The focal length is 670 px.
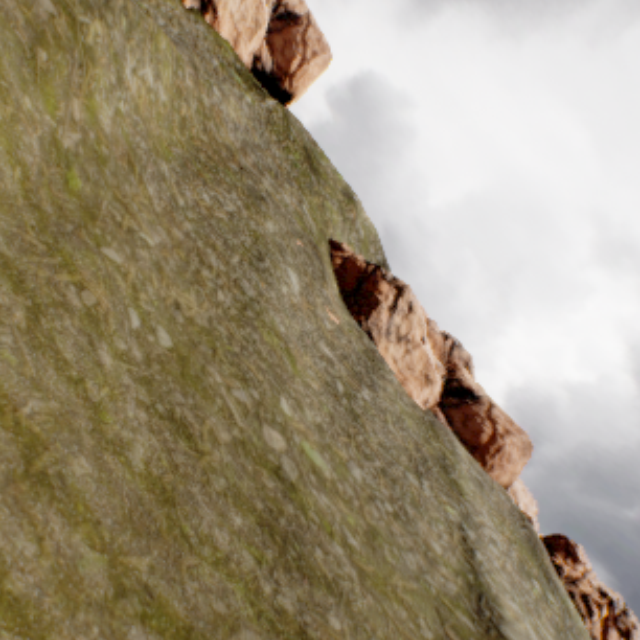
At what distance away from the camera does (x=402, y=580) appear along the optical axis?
24.8 meters

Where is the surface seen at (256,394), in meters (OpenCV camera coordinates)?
(-2.63, 3.02, 26.58)

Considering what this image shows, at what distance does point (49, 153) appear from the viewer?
2274cm

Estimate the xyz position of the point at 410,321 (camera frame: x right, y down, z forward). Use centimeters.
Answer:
(762, 22, 5843)

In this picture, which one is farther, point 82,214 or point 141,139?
point 141,139

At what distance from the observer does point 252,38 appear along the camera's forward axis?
233ft

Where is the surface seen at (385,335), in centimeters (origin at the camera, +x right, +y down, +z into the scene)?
(524, 141, 5576)

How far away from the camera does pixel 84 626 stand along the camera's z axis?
1158 cm

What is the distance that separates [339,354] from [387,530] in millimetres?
16496

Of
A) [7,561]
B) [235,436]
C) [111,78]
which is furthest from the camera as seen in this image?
[111,78]

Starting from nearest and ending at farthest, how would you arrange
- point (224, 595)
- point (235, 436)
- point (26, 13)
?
point (224, 595) → point (235, 436) → point (26, 13)

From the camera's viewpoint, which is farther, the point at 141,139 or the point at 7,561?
the point at 141,139

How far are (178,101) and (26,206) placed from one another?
79.3 feet

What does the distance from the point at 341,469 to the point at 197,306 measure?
9.30 metres

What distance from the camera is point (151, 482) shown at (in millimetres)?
16786

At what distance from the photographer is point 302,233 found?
52.5m

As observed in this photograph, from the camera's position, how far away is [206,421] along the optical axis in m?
21.6

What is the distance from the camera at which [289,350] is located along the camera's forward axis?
33.3 metres

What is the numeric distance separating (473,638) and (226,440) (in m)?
12.2

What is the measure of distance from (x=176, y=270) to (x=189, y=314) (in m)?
2.52

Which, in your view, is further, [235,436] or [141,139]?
[141,139]

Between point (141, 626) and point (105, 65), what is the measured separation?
24439mm

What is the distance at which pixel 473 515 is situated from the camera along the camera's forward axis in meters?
39.3
